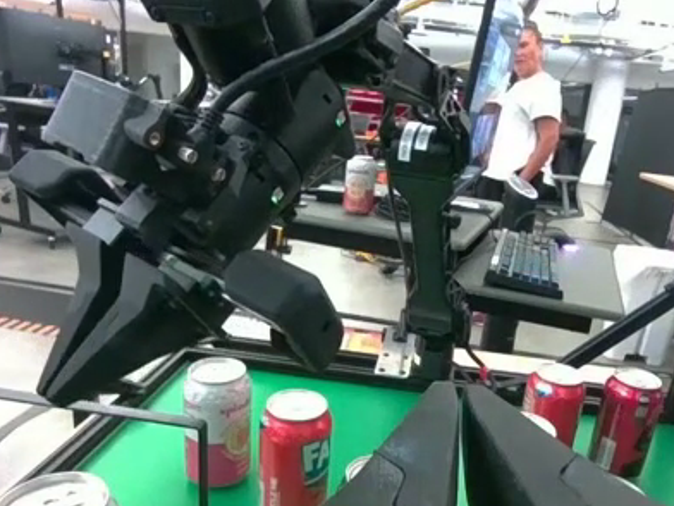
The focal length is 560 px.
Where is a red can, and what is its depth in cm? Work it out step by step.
Location: (294, 425)
Opposite edges: (260, 455), (329, 455)
Size in the image = 329 − 260 = 69 px
Real size ≈ 6.0 cm
Distance = focal length × real size ÷ size in the image = 560 × 6.0 ÷ 69 = 48.7 cm
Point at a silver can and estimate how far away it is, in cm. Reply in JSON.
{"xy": [62, 499], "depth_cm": 29.8}
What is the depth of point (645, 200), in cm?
495.8
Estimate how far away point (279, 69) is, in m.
0.244
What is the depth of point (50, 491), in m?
0.303
